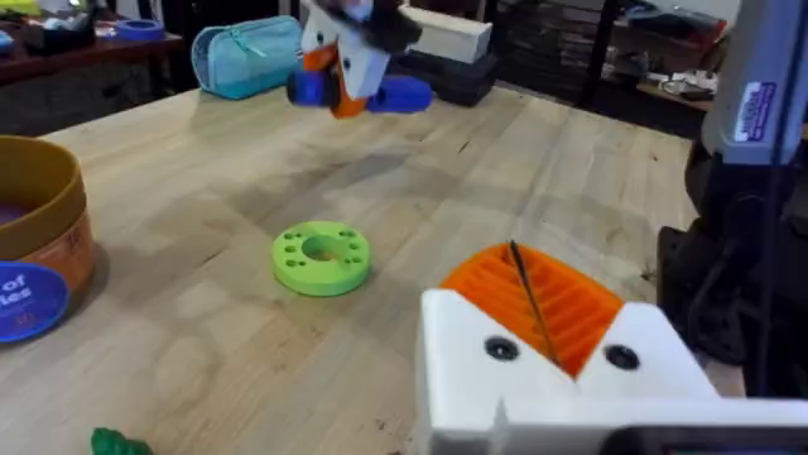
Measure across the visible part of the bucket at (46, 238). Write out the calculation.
Actual size ~ 14.1 cm
Edge pixels: (46, 142), (46, 329)
Size in the image = 329 - 142 = 187 px
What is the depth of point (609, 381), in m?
0.106
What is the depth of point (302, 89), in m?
0.454
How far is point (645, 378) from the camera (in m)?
0.107
